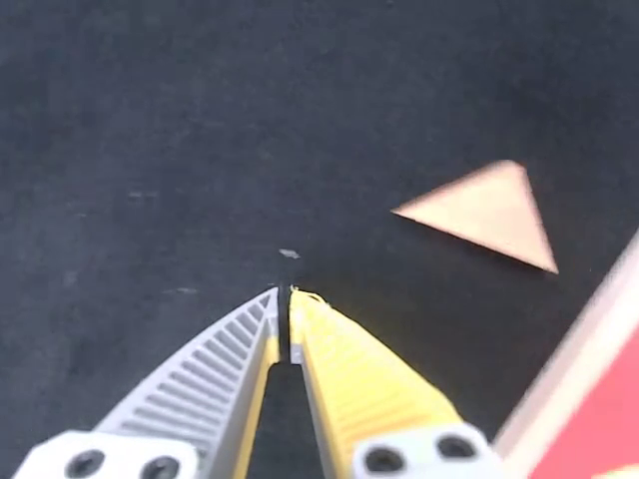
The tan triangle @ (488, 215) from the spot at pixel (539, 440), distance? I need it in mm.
71
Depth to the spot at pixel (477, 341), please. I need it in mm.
136
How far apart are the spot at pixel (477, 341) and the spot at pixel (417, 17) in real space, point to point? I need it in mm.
94
